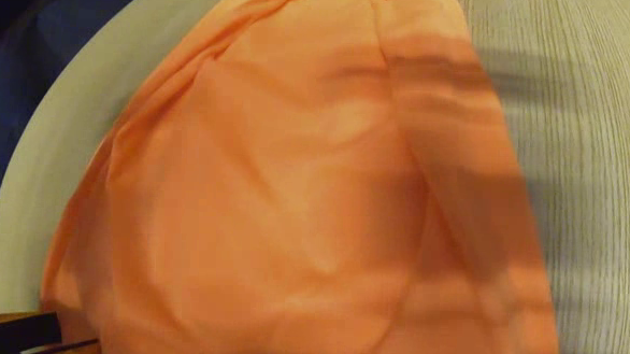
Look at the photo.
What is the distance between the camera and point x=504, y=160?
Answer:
0.139 m
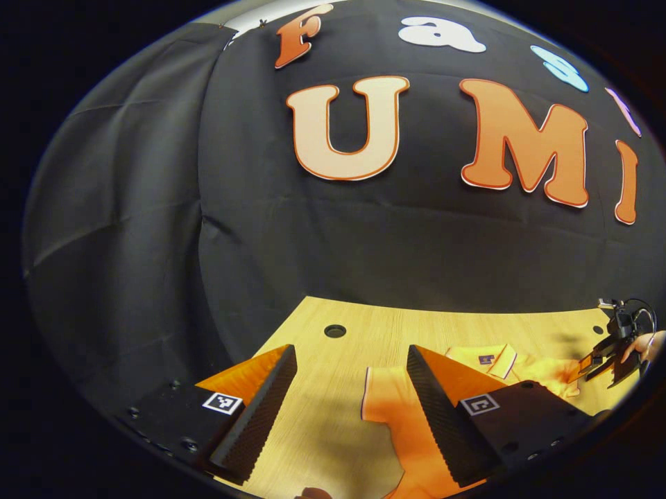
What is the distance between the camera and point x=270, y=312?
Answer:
0.714 m
